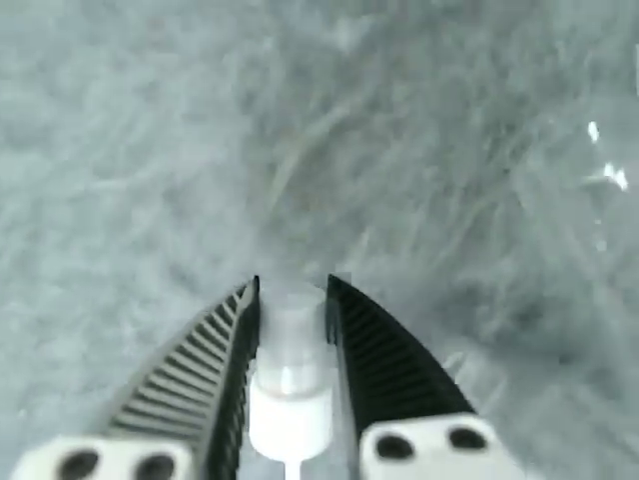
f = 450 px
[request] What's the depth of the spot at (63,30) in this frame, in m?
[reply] Close to 0.139 m.
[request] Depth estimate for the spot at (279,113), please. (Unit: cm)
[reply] It's 13.8 cm away.
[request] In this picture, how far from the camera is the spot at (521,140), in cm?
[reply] 13.4 cm.
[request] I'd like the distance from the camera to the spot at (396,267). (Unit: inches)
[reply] I'd estimate 5.6 in.
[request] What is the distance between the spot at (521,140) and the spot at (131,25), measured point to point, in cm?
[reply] I'd say 12.2 cm.
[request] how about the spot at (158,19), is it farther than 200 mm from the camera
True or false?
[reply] False.
